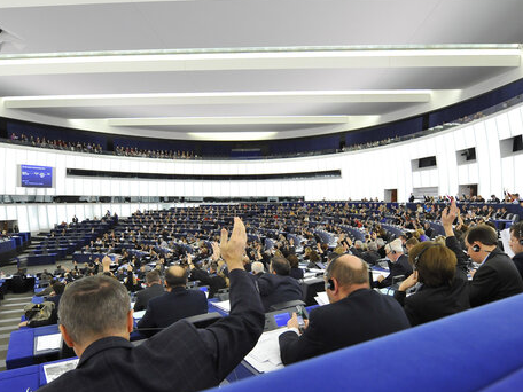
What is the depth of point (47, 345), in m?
3.01
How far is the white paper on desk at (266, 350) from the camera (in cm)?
254.1
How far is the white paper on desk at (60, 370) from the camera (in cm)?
238.9
